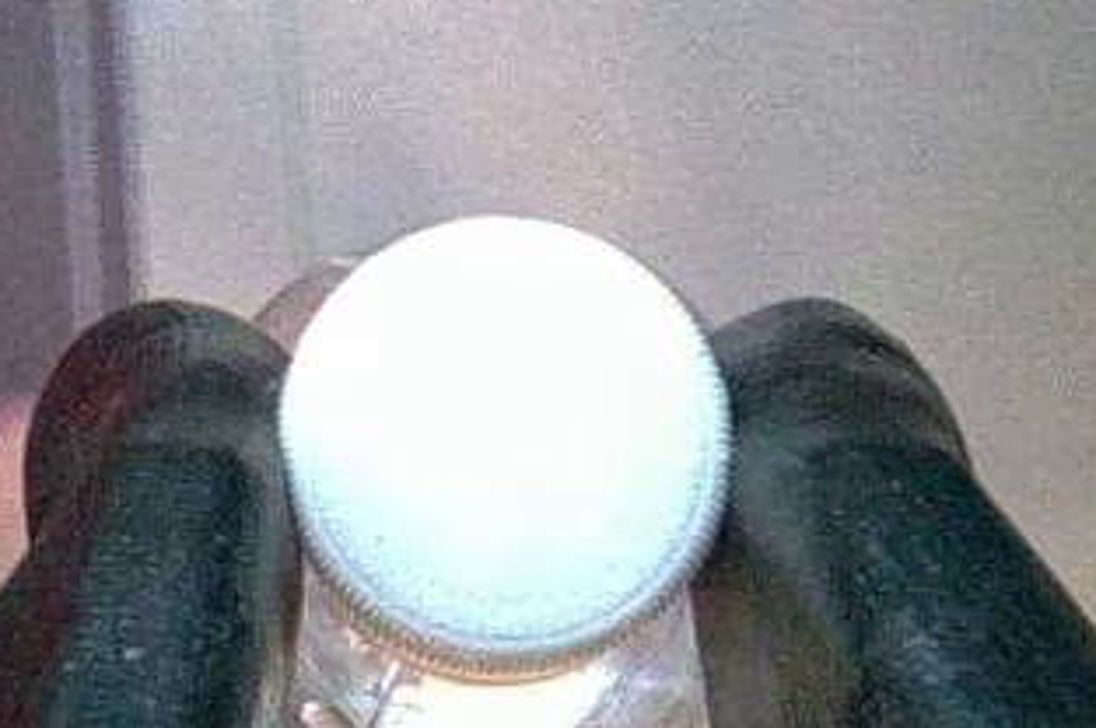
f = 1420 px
Width across the white lid, please. (in millimeters) ~27 mm
